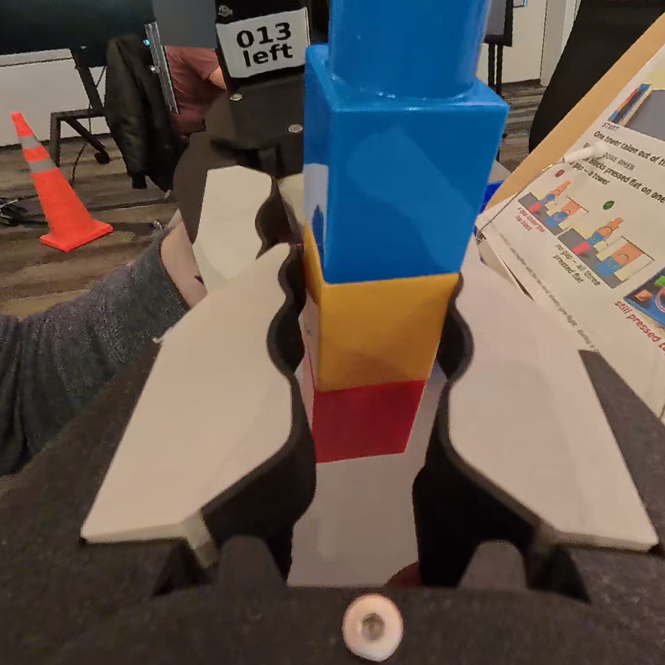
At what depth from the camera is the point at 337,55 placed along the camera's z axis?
7.7 centimetres

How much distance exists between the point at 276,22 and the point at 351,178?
157 millimetres

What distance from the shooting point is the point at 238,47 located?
0.204 metres

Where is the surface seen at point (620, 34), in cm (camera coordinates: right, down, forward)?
(72.0, -74.8, 108.4)

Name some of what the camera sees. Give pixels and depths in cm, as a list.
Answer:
- yellow block (373, 329): 11.3 cm
- red block (364, 420): 13.8 cm
- blue block (398, 167): 8.2 cm

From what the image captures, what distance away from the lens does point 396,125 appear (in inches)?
2.99

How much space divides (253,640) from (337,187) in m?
0.066

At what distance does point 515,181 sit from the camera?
355mm

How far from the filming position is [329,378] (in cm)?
12.4

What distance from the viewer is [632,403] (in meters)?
0.078

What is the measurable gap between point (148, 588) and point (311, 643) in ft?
0.069

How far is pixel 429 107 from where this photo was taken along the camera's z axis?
74 millimetres

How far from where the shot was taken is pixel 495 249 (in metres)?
0.301

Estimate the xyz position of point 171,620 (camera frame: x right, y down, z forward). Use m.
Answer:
(-0.016, 0.029, 0.054)
